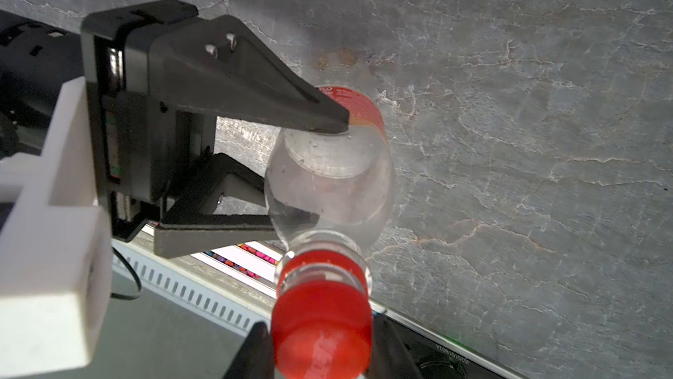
Question: how far ahead along the gripper direction is the shorter bottle seen at (317, 284)
Report lengths in mm. Number only.
Answer: 6

Question: gripper cam: up or down to line up with the shorter bottle seen at (317, 284)?
Answer: up

Question: How far do the fingertips need to slide left or right to match up with the shorter bottle seen at (317, 284), in mm?
Answer: 1 left

